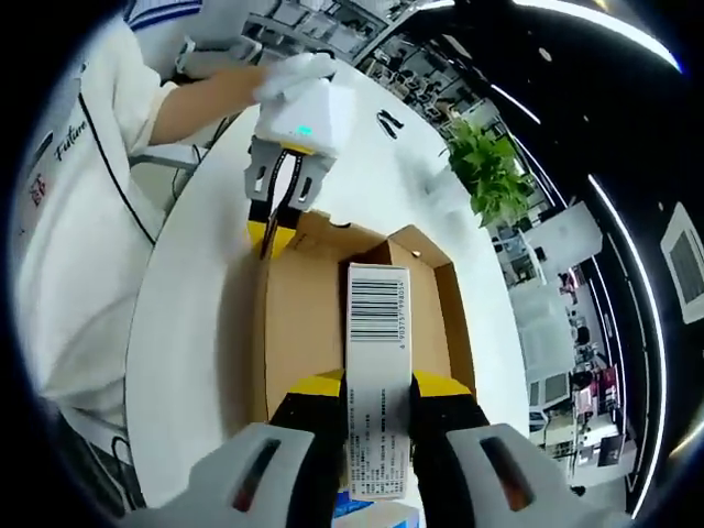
Range to the spot at (558, 233)?
The distance from the camera to the spot at (558, 233) is 4050 mm.
is the camera less than 100 mm away from the spot at (228, 294)
Yes or no?
No
Roughly how far is the spot at (228, 294) from the spot at (506, 112) in the actual scene?
The distance from the spot at (228, 294) to the spot at (506, 112) is 6077 mm.
I'd like to know which is nearer the camera: the spot at (238, 306) or the spot at (216, 416).
The nearer to the camera, of the spot at (238, 306) and the spot at (216, 416), is the spot at (216, 416).
How far does the spot at (383, 429) lie from the point of view of this shot?
The camera is separated from the spot at (383, 429) by 81 mm.
does the spot at (200, 333) exceed 80 mm in distance from the camera
Yes or no?
Yes
